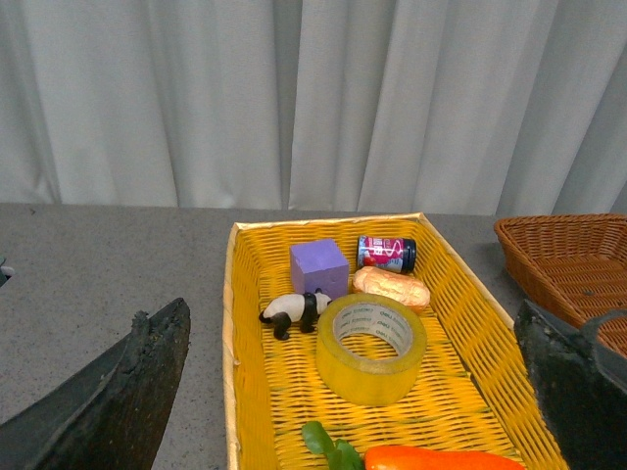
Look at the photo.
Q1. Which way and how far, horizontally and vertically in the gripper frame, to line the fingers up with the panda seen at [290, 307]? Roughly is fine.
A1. The alignment correction needed for the panda seen at [290, 307] in the gripper frame is 3 cm left and 21 cm down.

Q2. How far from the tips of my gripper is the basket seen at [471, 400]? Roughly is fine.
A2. 35 cm from the fingertips.

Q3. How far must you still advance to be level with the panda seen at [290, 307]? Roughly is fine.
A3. 26 cm along the approach axis.

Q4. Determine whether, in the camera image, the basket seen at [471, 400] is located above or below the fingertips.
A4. In the camera image, the basket seen at [471, 400] is below the fingertips.

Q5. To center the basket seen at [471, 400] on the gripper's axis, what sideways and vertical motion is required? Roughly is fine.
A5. Move the gripper 15 cm right and 27 cm down.

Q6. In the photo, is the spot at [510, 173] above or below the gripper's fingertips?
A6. The spot at [510, 173] appears above the gripper's fingertips in the photo.

